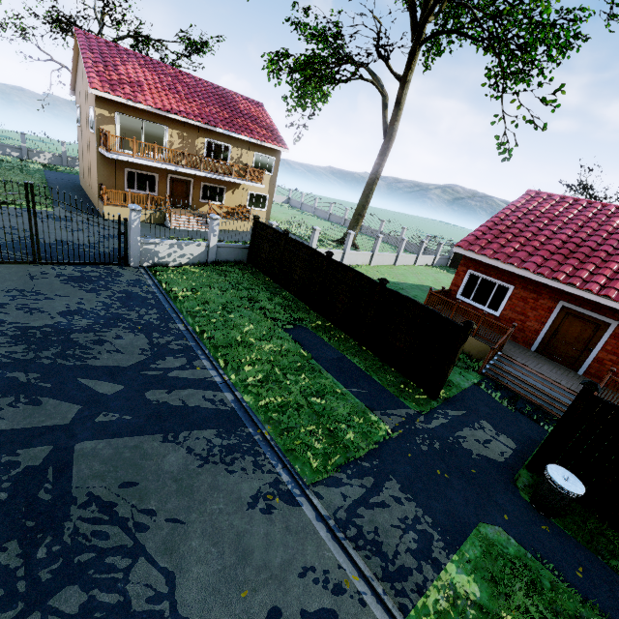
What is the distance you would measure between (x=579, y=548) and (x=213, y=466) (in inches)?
281

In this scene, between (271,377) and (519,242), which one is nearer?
(271,377)

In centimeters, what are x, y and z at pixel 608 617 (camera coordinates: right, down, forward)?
(475, 489, 491)

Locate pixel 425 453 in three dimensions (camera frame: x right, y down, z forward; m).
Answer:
(2.69, 3.35, 7.21)

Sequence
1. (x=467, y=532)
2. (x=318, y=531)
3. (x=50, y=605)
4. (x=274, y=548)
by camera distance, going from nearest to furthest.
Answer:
(x=50, y=605) → (x=274, y=548) → (x=318, y=531) → (x=467, y=532)

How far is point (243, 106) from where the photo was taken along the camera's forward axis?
25516 millimetres

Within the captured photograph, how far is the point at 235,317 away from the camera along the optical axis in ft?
35.9

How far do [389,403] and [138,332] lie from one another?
24.6 feet

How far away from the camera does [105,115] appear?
18281 millimetres

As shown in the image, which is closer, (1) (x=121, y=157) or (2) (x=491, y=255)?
(2) (x=491, y=255)

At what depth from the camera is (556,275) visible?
37.2 feet

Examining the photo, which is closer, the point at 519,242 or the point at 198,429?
the point at 198,429

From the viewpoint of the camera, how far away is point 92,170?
2069 centimetres

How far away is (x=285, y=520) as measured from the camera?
205 inches

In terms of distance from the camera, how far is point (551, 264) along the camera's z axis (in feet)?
38.6

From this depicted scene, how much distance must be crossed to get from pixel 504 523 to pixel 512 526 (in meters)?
0.15

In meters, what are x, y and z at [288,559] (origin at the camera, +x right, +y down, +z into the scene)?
(-0.32, 3.80, 4.70)

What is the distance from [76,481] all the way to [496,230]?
647 inches

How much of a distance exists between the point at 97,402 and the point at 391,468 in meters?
6.34

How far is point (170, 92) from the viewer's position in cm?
2086

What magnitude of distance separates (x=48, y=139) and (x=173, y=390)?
2780 inches

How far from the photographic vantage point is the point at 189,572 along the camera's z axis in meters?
4.28

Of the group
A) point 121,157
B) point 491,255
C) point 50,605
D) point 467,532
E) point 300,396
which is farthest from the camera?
point 121,157
